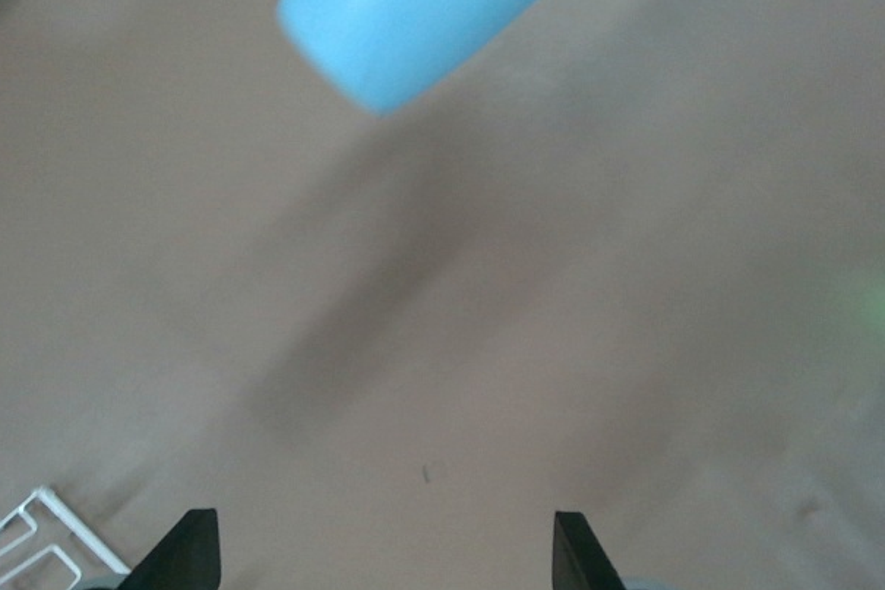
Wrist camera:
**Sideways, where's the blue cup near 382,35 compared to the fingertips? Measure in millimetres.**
left by 11

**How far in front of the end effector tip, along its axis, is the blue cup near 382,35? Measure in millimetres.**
163

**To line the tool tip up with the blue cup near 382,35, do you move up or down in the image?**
up

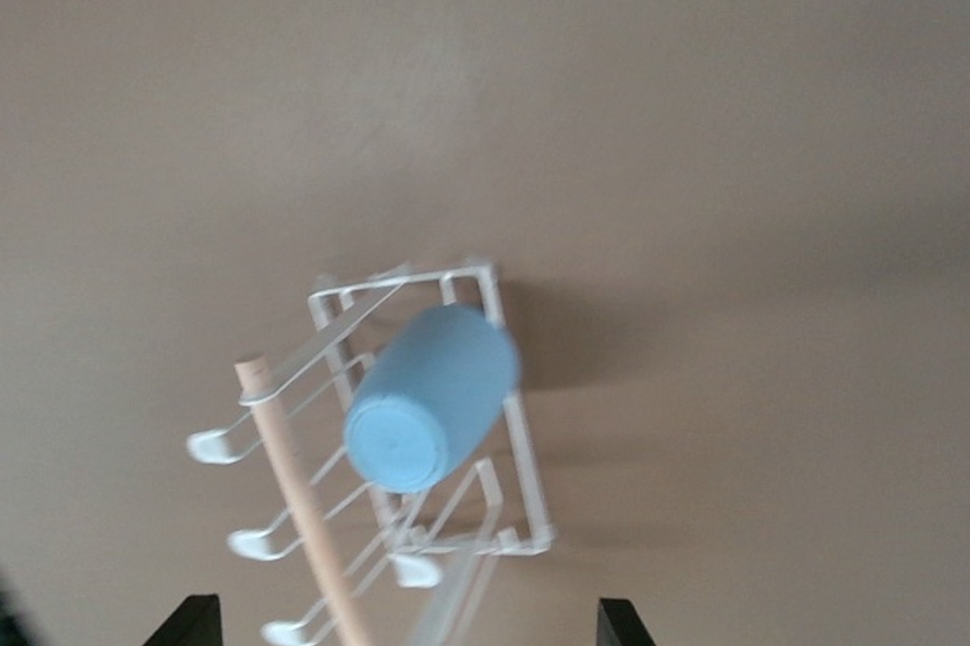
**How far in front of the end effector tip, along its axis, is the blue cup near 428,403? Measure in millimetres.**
127

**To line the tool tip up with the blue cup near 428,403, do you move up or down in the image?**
up

